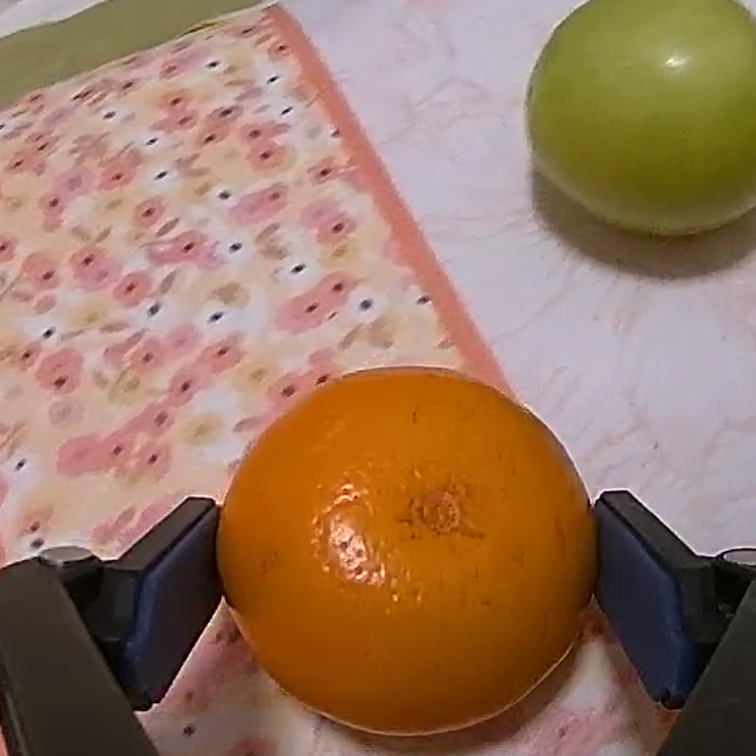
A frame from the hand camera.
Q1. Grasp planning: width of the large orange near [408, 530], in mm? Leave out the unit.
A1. 54

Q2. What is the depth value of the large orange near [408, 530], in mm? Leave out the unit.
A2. 131

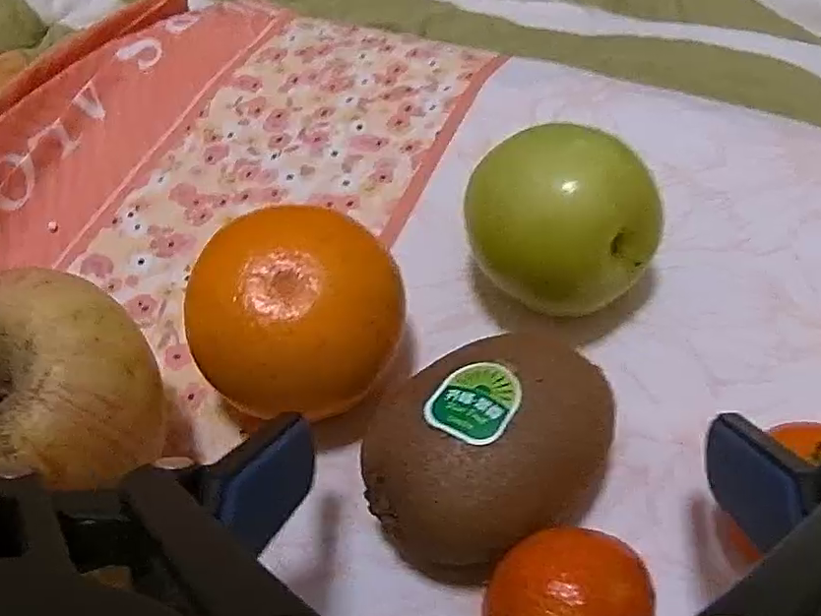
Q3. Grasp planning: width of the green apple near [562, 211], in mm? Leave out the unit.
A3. 55

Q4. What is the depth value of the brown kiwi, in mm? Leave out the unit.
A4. 149

